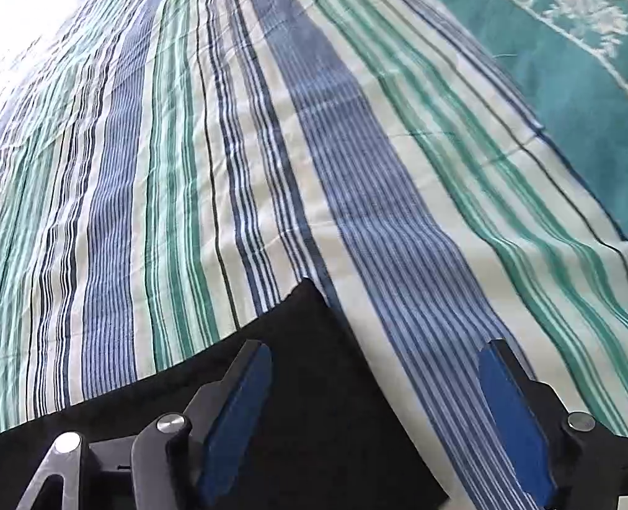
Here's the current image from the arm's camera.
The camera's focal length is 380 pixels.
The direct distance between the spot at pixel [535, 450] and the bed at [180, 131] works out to 13.2 inches.
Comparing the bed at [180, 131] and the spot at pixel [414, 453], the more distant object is the bed at [180, 131].
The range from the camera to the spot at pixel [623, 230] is 6.2 inches.
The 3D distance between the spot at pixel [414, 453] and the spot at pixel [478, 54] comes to 11.2 inches.
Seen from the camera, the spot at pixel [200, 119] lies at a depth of 12.3 inches.
